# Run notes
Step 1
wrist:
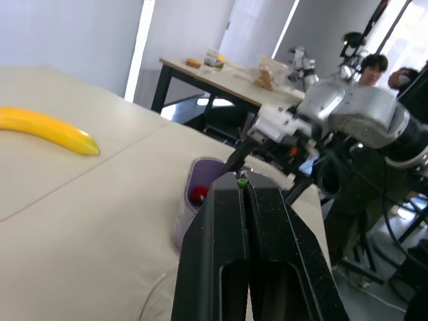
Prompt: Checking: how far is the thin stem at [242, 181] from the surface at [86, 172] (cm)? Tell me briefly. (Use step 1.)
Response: roughly 35.8cm

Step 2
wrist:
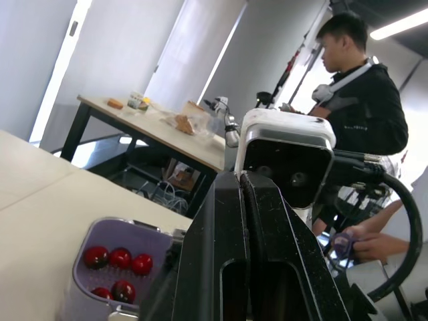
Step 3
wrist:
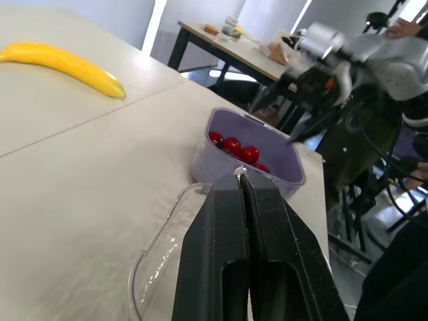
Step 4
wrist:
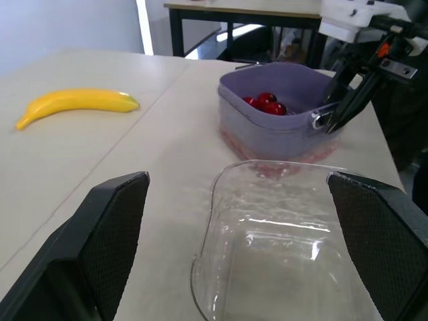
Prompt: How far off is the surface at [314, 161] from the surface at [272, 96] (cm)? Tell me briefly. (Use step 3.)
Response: Looks like 28.5cm.

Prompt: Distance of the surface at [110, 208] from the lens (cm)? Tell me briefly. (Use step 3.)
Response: The depth is 26.5cm.

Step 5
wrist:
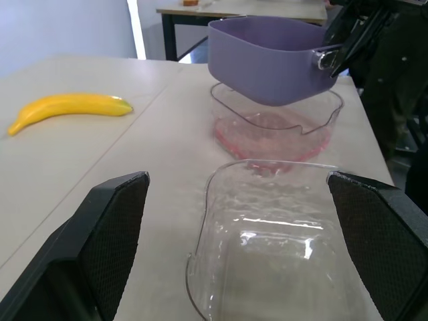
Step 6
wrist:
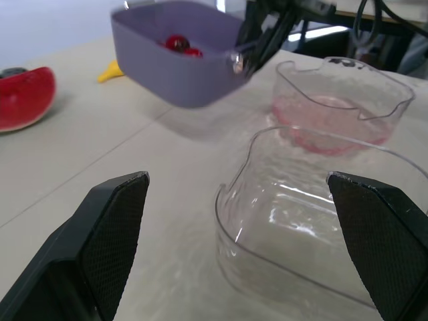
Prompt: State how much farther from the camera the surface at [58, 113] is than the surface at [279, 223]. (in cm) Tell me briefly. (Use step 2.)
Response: Approximately 113.2cm.

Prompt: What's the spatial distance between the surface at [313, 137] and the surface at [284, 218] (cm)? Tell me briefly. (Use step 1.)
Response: Estimated: 26.6cm.

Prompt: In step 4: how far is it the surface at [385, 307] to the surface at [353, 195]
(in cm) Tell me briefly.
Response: That's roughly 3.2cm.

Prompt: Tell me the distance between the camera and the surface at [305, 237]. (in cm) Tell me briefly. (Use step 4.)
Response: The surface at [305, 237] sits about 26.0cm away.

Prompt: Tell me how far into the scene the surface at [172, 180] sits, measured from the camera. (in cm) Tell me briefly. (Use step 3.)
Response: Looks like 34.1cm.

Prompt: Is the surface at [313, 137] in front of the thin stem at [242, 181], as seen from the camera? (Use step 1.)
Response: No

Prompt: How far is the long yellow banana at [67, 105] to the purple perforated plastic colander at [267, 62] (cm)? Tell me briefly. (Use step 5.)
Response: Estimated: 35.1cm.

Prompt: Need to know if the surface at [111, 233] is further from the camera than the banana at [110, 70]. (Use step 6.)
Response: No

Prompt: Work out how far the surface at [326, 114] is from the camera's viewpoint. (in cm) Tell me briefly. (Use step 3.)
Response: Looks like 32.8cm.

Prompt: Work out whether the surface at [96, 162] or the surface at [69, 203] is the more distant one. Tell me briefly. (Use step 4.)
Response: The surface at [96, 162].

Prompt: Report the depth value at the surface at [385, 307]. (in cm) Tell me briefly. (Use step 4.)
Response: Estimated at 6.8cm.

